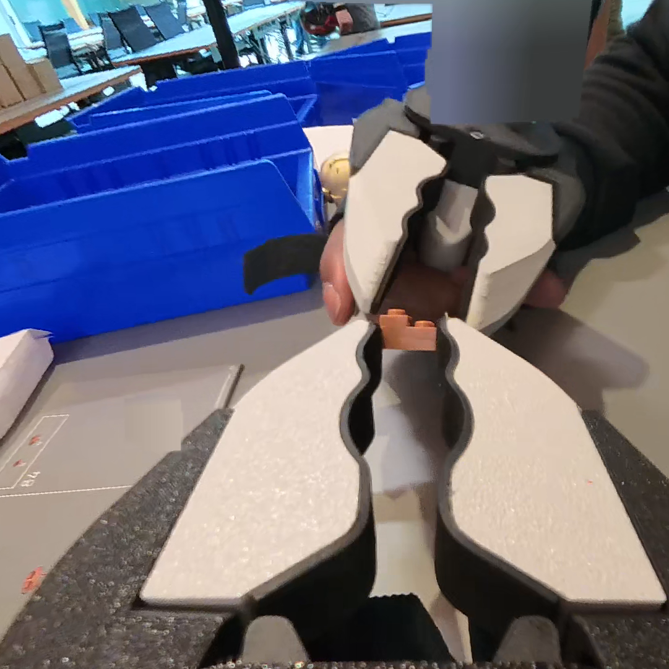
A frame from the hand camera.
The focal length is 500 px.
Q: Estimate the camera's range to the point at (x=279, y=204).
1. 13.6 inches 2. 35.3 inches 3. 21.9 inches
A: 1
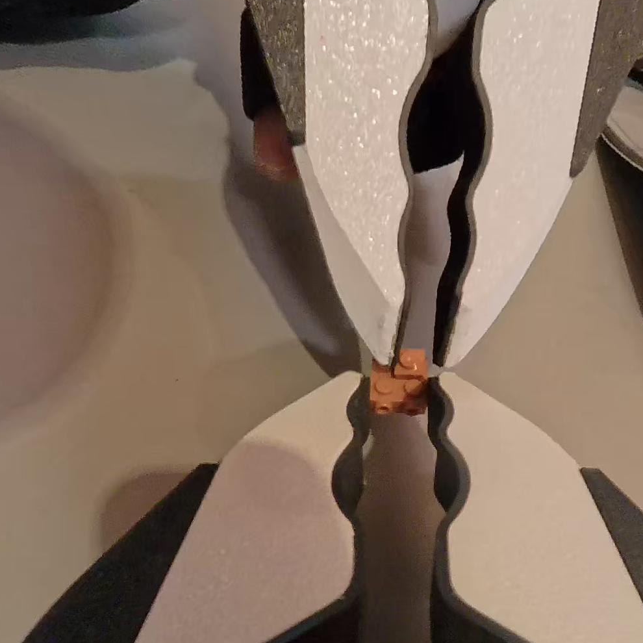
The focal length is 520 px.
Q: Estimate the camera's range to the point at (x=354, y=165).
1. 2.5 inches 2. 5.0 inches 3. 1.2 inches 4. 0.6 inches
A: 2
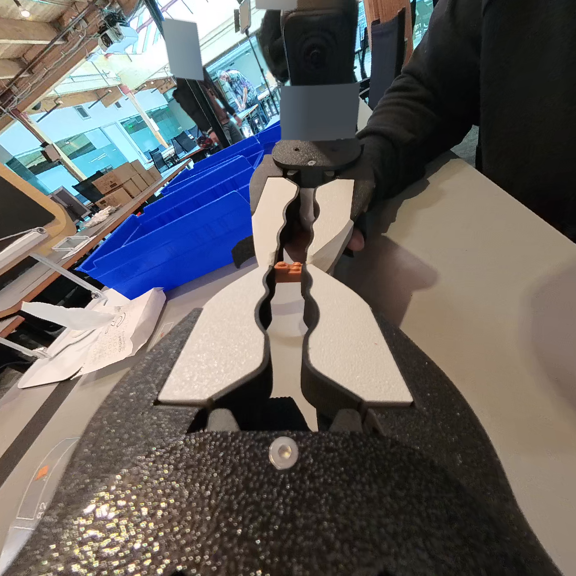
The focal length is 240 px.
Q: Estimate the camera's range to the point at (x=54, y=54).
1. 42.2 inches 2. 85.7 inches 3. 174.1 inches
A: 3
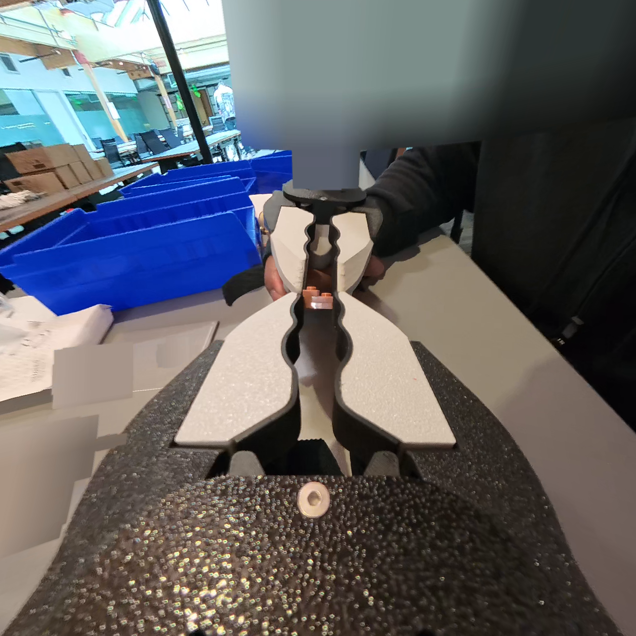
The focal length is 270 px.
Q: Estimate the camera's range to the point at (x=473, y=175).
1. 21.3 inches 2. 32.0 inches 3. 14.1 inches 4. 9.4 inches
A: 3
